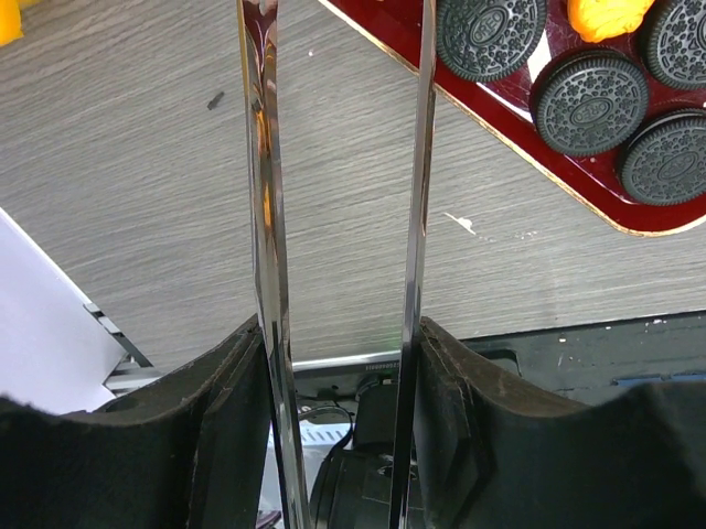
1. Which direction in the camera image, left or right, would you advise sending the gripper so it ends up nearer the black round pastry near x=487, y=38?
right
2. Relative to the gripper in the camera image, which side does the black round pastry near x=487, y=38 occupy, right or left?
right
